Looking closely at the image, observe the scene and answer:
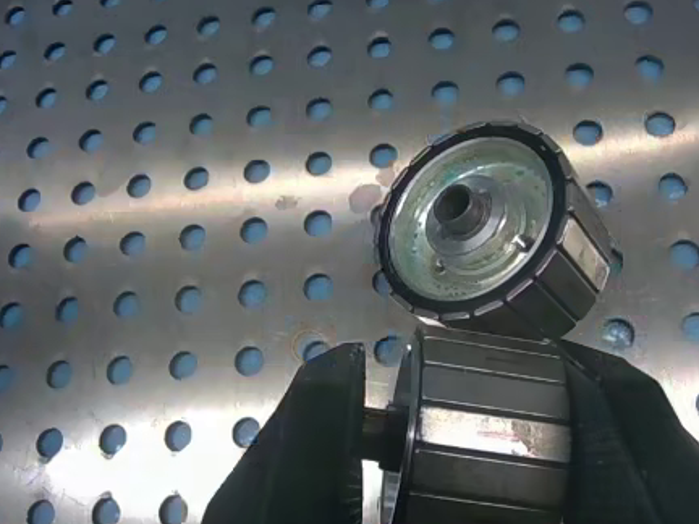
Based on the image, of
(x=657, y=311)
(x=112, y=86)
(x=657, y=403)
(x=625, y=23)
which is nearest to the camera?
(x=657, y=403)

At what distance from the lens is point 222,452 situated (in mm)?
155

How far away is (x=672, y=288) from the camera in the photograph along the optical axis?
0.145 meters

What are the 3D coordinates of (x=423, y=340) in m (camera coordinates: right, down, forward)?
(0.011, 0.012, 0.094)

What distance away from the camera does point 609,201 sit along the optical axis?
0.156 metres

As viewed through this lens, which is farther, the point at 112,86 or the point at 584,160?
the point at 112,86

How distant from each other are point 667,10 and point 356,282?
113mm

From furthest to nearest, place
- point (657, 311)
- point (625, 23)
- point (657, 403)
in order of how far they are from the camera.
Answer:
point (625, 23)
point (657, 311)
point (657, 403)

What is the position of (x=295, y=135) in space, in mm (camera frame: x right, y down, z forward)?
(-15, -36, 185)

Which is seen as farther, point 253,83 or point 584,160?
point 253,83

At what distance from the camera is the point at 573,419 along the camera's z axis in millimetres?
82

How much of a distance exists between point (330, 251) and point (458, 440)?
0.307ft

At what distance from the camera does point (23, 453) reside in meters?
0.167

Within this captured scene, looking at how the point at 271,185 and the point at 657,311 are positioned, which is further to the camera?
the point at 271,185

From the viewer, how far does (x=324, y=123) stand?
18.4 centimetres

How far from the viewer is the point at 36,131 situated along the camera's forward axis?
20.8cm

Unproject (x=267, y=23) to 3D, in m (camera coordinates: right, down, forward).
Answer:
(-0.025, -0.074, 0.202)

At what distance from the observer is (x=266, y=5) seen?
0.205 m

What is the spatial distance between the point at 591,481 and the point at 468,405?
0.058 feet

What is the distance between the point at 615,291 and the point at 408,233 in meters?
0.053

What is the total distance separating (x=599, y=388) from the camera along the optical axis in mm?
77

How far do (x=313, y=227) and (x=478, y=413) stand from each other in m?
0.099

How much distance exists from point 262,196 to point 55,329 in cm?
6.8
